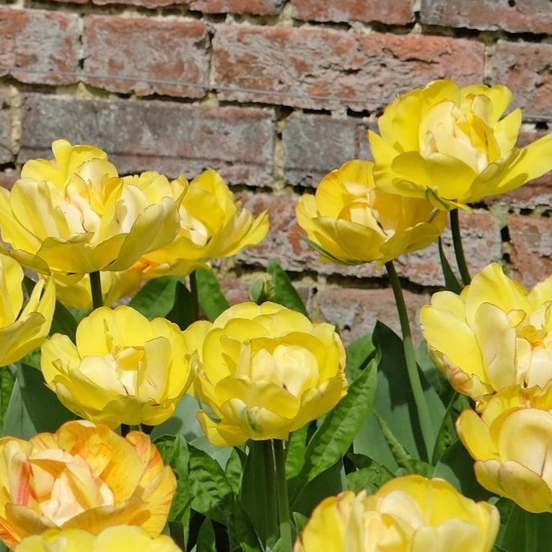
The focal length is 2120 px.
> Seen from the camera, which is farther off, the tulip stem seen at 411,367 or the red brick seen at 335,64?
red brick
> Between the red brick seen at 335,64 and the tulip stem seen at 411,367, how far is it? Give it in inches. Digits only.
17.6
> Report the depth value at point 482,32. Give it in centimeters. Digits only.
171.2
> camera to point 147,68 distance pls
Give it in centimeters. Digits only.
181.3
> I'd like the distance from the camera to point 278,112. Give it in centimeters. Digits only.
180.0
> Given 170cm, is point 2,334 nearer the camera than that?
Yes.
